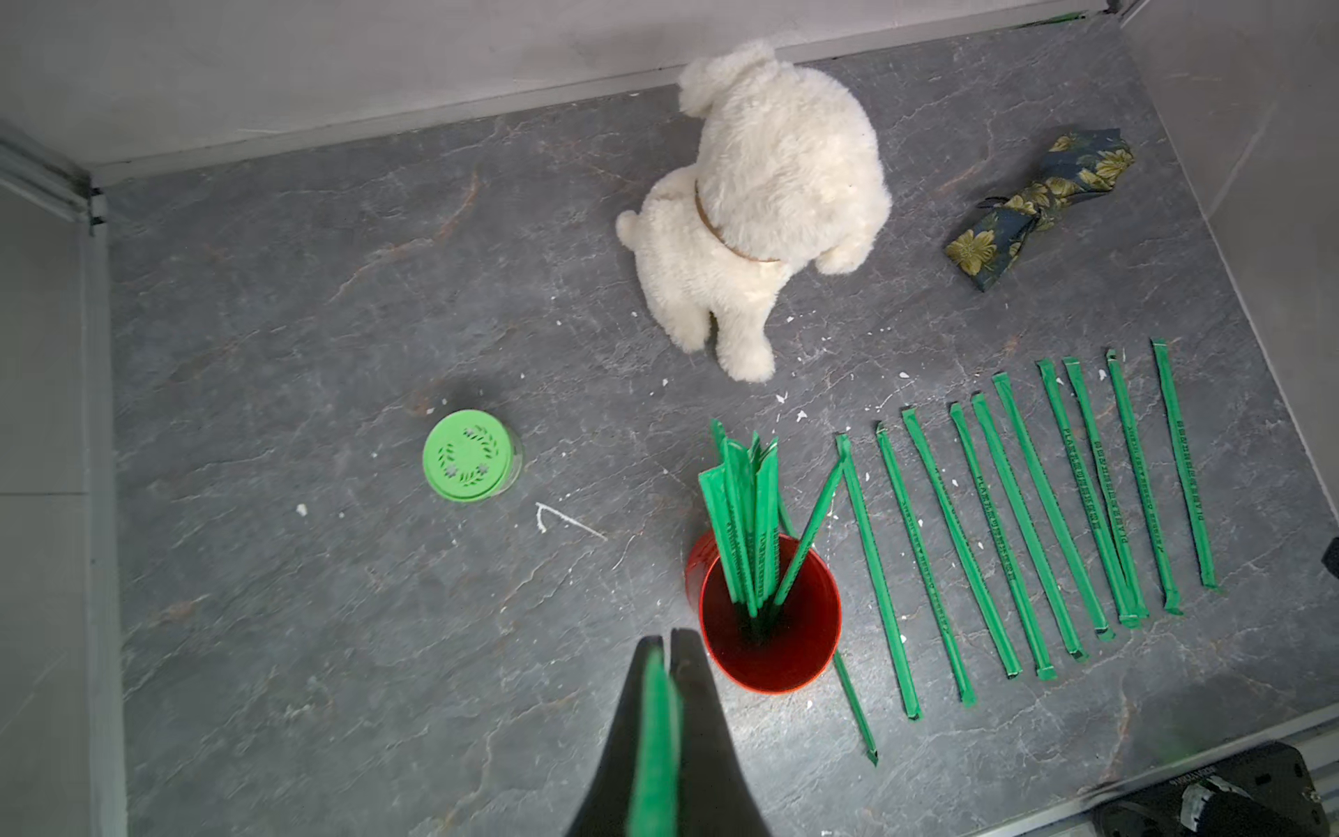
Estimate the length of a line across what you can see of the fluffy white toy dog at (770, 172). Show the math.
Actual span ≈ 22.5 cm
Edge pixels: (682, 349), (821, 72)
Span in the image = √((821 - 682)² + (349 - 72)²) = 310 px
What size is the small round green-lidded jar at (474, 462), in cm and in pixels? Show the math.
Actual span ≈ 7.3 cm
Edge pixels: (436, 424), (503, 491)
Span in the image = √((503 - 436)² + (491 - 424)²) = 95 px
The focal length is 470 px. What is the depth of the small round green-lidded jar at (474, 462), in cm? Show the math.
Distance = focal length × actual span / span in the image = 470 × 7.3 / 95 = 36.1 cm
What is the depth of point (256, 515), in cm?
39.9
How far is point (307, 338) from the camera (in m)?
0.427
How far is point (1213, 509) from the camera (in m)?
0.455
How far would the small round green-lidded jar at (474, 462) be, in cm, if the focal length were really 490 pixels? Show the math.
Distance = focal length × actual span / span in the image = 490 × 7.3 / 95 = 37.7 cm
